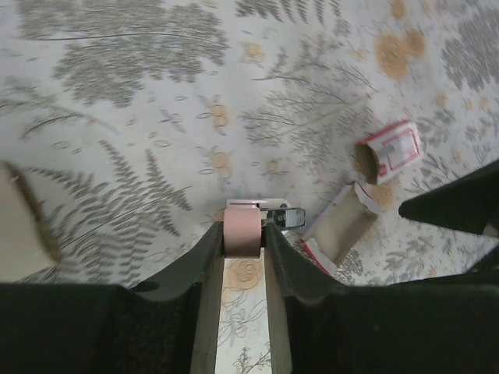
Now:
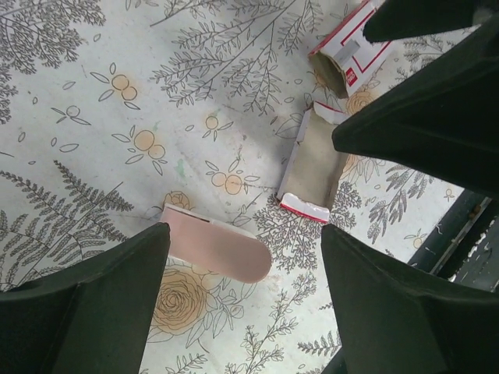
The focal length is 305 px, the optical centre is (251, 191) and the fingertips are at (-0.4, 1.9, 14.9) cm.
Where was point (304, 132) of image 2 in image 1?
[339, 199]
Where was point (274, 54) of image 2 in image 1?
[331, 133]
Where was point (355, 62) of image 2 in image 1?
[388, 161]
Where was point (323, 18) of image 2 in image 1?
[372, 121]
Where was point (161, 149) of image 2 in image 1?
[229, 171]
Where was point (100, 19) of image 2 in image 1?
[221, 62]
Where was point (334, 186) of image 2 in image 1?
[345, 250]
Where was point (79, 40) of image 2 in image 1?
[202, 70]
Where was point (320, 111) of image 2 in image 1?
[357, 189]
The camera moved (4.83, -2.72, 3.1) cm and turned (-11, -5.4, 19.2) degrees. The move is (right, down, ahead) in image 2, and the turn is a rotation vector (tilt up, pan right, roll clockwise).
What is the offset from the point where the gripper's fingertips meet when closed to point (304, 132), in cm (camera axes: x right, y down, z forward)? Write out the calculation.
In image 1: (339, 199)
Lens distortion: small
Without the rotation = (339, 199) rotated by (11, 5.4, -19.2) degrees = (361, 104)
Parallax in x = 361 - 304 = 57 px
Pixels from centre = 361 - 251 = 110 px
Depth = (focal length * move right - pixels from centre * move ahead) / parallax = (305 * 4.83 - 110 * 3.1) / 57 = (1473.15 - 341) / 57 = 1132.15 / 57 = 19.9 cm
Right of the camera = (x - centre x) * depth / focal length = (304 - 251) * 19.9 / 305 = 3.5 cm
Down from the camera = (y - centre y) * depth / focal length = (132 - 191) * 19.9 / 305 = -3.8 cm
Offset = (right, down, depth) - fingertips = (3.5, -3.8, 19.9) - (-0.4, 1.9, 14.9) = (3.9, -5.7, 5.0) cm
Between the fingers? no
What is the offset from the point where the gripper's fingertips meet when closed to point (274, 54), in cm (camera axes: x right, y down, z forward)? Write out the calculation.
In image 1: (331, 133)
Lens distortion: small
Without the rotation = (331, 133) rotated by (11, 5.4, -19.2) degrees = (332, 37)
Parallax in x = 332 - 274 = 58 px
Pixels from centre = 332 - 251 = 81 px
Depth = (focal length * move right - pixels from centre * move ahead) / parallax = (305 * 4.83 - 81 * 3.1) / 58 = (1473.15 - 251.1) / 58 = 1222.05 / 58 = 21.1 cm
Right of the camera = (x - centre x) * depth / focal length = (274 - 251) * 21.1 / 305 = 1.6 cm
Down from the camera = (y - centre y) * depth / focal length = (54 - 191) * 21.1 / 305 = -9.5 cm
Offset = (right, down, depth) - fingertips = (1.6, -9.5, 21.1) - (-0.4, 1.9, 14.9) = (2.0, -11.4, 6.2) cm
Between the fingers? no
